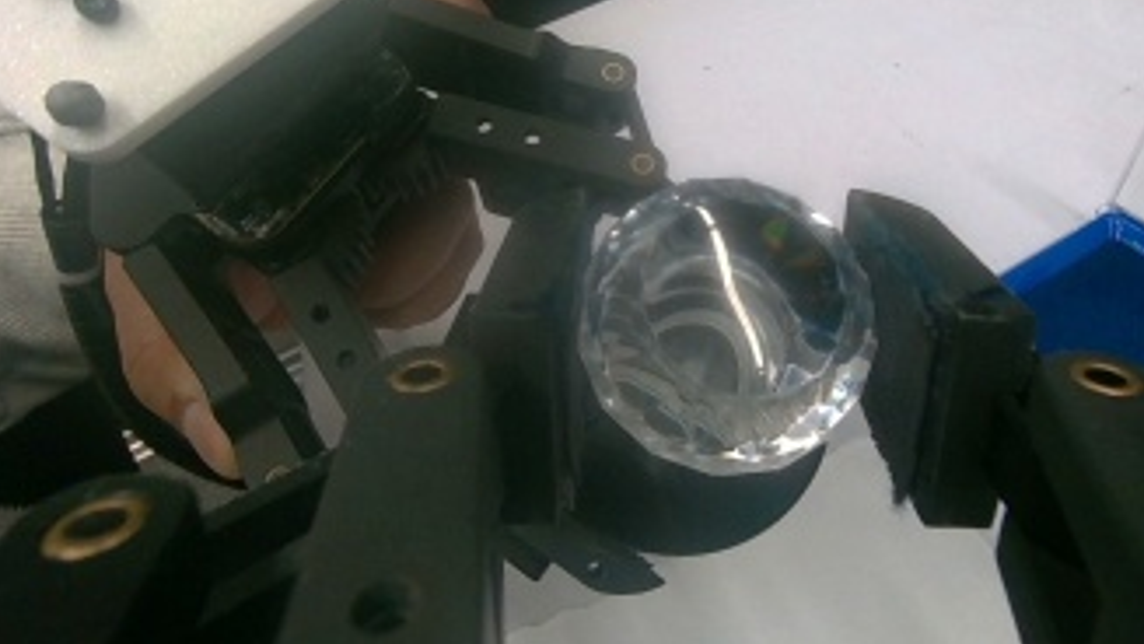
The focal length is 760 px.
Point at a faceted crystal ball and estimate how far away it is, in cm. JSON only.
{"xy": [725, 316], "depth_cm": 9.0}
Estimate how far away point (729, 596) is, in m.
0.196
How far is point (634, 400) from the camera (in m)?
0.085
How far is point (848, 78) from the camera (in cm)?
35.9
